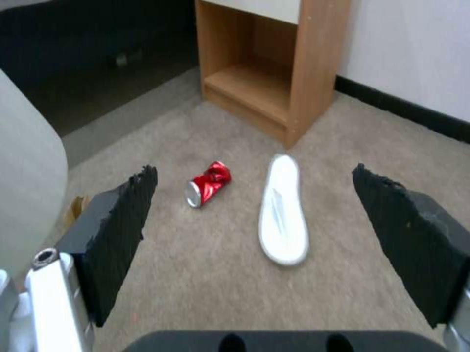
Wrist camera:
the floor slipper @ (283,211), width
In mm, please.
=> ~101 mm
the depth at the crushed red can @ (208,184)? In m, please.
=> ~0.600 m
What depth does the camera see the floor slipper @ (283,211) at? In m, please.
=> ~0.540 m
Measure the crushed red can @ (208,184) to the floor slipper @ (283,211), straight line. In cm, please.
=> ~19.1 cm
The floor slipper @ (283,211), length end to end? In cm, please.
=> ~24.3 cm
